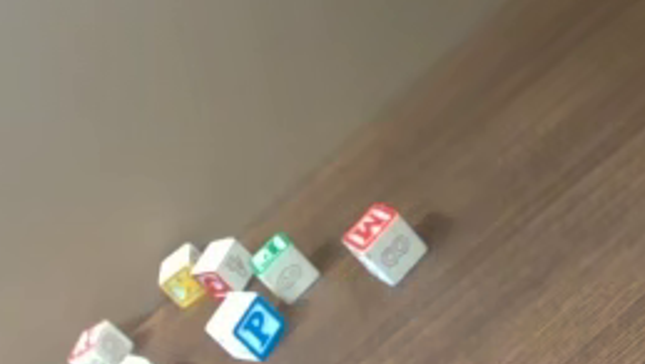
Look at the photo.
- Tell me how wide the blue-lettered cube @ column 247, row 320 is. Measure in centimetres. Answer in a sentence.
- That'd be about 4.1 centimetres.
